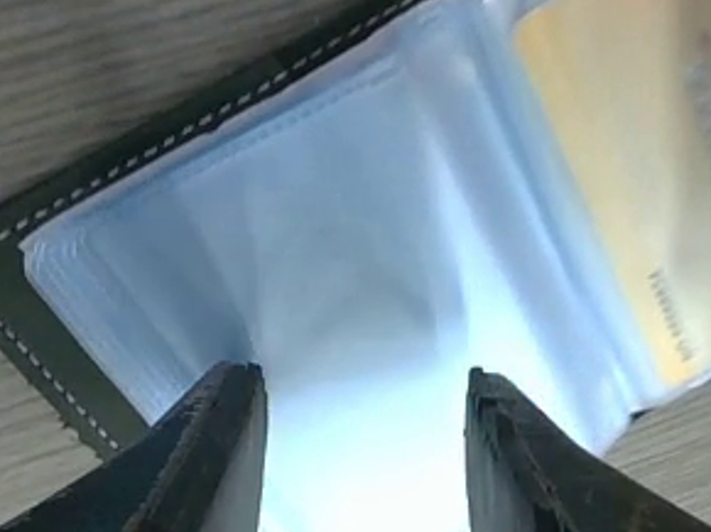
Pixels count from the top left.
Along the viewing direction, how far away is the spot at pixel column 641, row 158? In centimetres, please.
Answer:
~15.2cm
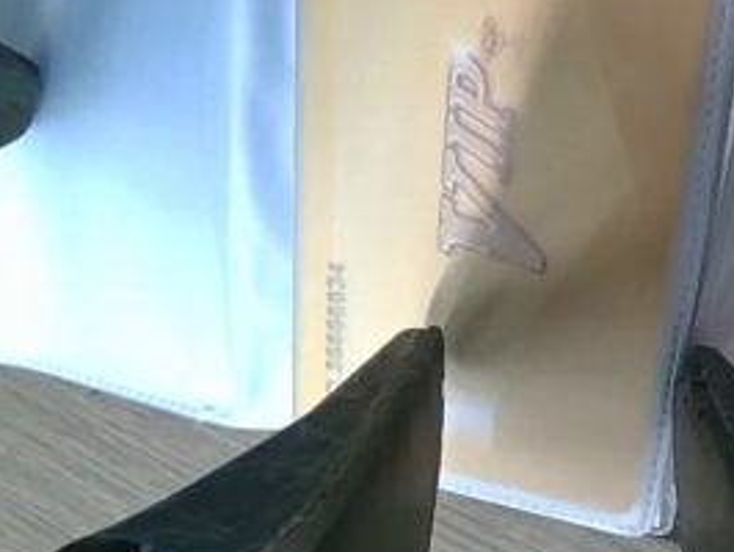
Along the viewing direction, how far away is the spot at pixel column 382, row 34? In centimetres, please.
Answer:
~14.3cm
